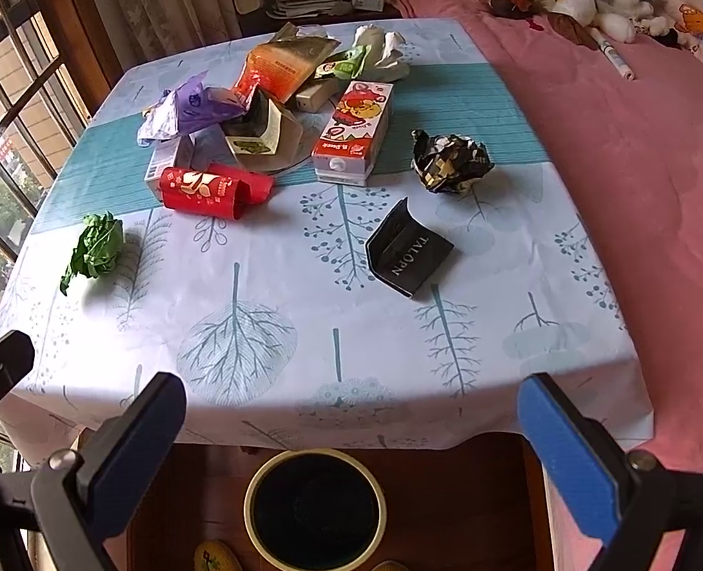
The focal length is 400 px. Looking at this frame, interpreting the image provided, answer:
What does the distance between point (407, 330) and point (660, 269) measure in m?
0.430

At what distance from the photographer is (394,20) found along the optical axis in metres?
0.597

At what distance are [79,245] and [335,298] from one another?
0.262 meters

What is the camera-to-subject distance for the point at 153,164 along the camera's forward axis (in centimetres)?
37.7

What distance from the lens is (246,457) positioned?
2.853ft

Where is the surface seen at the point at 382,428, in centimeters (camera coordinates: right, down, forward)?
(2.5, 11.6, 30.5)

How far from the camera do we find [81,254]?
32.4 centimetres

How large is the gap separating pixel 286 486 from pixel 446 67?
31.34 inches

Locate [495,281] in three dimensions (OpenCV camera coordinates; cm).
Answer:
(11.7, -0.2, 30.6)

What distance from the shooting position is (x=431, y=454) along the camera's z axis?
0.838 metres

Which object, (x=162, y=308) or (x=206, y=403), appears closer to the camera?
(x=206, y=403)

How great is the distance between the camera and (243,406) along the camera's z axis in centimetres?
27.3

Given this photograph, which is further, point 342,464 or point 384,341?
point 342,464

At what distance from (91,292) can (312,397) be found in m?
0.255

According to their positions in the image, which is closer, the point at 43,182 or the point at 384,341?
the point at 384,341

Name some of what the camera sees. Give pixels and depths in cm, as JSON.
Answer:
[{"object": "bin", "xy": [316, 510], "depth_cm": 76.0}, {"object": "black folded card", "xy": [407, 250], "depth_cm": 31.8}]

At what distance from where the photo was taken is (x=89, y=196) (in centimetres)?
42.0

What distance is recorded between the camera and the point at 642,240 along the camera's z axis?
1.532 feet
